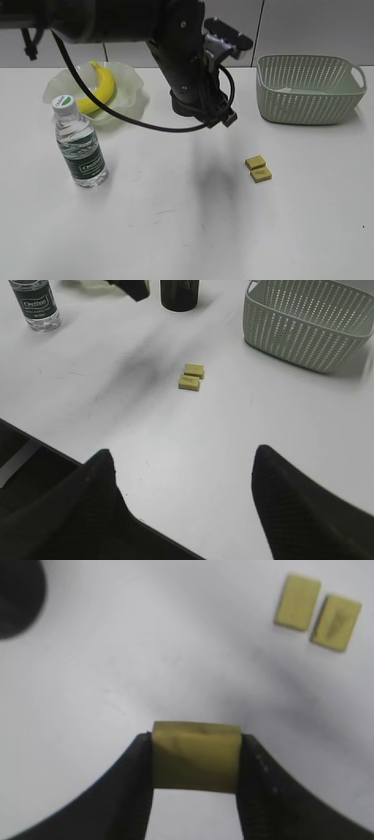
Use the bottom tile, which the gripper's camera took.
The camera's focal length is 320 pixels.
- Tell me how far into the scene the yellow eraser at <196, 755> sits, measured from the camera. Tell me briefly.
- Estimated at 10.8 centimetres.
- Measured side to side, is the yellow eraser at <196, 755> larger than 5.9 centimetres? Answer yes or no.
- no
